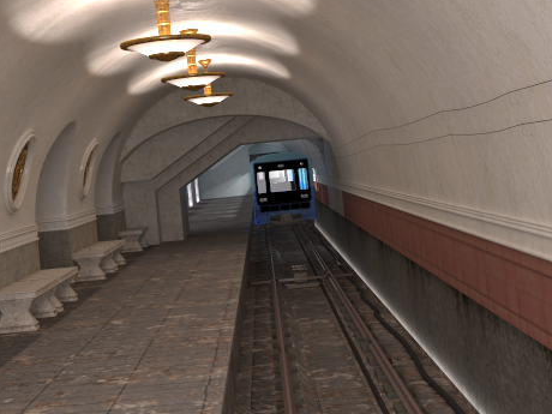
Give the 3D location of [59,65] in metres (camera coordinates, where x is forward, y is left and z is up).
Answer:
(14.05, 2.91, 1.89)

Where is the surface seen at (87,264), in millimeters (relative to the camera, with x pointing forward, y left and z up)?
(19571, 3477, -1057)

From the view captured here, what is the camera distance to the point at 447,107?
9.98m

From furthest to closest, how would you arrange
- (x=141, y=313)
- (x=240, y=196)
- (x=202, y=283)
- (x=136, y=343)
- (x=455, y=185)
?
(x=240, y=196), (x=202, y=283), (x=141, y=313), (x=136, y=343), (x=455, y=185)

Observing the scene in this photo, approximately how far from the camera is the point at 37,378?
10.3 meters

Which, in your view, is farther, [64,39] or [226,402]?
[64,39]

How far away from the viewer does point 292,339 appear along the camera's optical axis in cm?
1748

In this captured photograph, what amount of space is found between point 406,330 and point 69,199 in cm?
675

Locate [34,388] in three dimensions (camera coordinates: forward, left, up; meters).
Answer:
(9.81, 2.21, -1.65)

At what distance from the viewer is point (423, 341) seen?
1567 centimetres

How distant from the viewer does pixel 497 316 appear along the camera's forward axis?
10.3 metres

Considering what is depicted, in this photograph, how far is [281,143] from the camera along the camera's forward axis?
6236 centimetres

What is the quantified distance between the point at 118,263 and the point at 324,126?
243 inches

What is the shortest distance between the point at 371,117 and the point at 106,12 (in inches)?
186

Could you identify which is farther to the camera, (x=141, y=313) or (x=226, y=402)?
(x=141, y=313)

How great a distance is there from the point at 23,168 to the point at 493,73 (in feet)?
30.8

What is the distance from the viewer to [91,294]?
56.4 ft

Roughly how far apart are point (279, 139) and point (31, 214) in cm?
1275

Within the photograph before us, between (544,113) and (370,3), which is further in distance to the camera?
(370,3)

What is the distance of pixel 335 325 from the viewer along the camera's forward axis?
19.2m

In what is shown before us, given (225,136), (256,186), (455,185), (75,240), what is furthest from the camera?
(256,186)

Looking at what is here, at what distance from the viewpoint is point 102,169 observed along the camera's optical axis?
2526cm

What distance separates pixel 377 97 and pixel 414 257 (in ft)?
7.61
